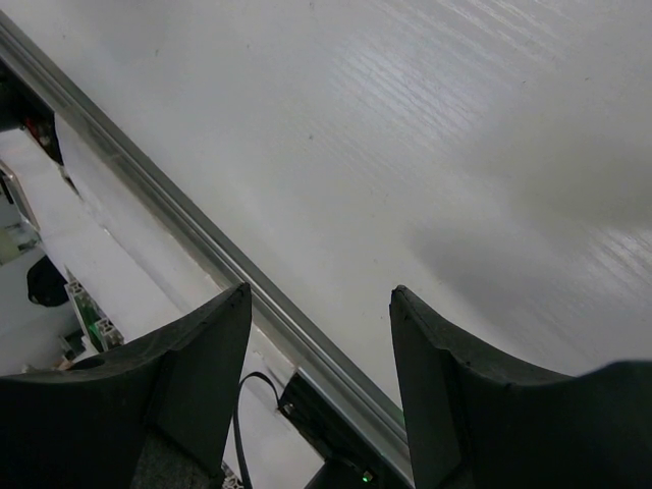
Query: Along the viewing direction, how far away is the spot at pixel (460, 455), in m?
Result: about 0.065 meters
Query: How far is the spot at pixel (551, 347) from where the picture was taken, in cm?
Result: about 17.7 centimeters
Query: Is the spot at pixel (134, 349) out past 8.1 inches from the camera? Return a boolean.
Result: false
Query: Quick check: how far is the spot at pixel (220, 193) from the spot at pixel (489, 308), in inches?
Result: about 8.2 inches
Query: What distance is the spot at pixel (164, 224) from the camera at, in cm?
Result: about 39.9 centimeters
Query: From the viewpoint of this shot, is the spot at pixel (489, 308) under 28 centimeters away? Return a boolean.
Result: true
